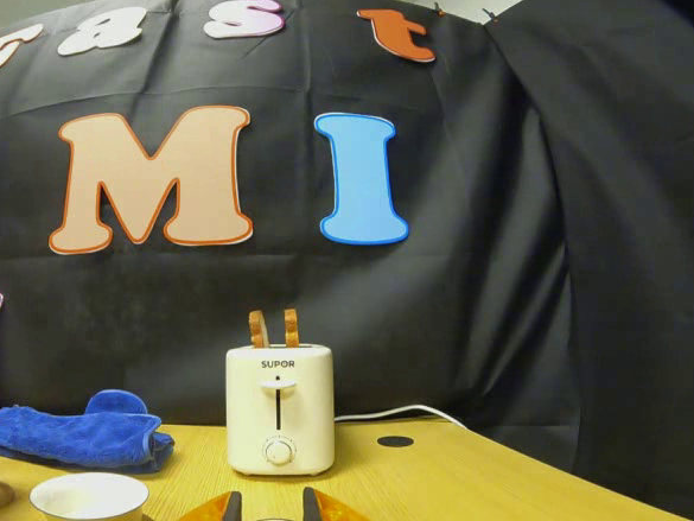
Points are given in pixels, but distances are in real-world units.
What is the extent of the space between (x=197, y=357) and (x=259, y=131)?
1.702 ft

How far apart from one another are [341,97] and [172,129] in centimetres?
36.7

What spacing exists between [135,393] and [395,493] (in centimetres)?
52.7

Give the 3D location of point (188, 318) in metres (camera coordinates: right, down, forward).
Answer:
(-0.290, 0.115, 0.640)

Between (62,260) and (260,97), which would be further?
(260,97)

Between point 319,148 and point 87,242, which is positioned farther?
point 319,148

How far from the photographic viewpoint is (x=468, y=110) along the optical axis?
0.869 metres

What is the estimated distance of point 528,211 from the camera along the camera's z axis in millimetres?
806

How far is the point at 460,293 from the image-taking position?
76.2cm

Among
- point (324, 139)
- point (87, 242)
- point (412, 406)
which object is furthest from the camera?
point (324, 139)

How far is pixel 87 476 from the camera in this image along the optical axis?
0.206 meters

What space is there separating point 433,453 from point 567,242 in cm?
60.0

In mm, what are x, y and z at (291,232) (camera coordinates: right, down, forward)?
(-102, -62, 704)

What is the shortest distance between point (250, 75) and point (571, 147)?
2.392ft

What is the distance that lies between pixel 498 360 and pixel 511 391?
0.086 m

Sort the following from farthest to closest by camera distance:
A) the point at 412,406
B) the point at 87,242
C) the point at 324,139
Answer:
1. the point at 324,139
2. the point at 412,406
3. the point at 87,242

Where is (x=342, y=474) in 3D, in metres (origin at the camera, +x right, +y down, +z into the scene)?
(0.004, 0.286, 0.386)

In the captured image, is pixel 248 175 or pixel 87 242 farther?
pixel 248 175

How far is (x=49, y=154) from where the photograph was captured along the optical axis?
23.34 inches

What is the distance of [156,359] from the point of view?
0.614m

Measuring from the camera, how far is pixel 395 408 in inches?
26.95

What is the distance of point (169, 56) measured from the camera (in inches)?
28.01

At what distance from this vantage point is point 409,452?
468 mm
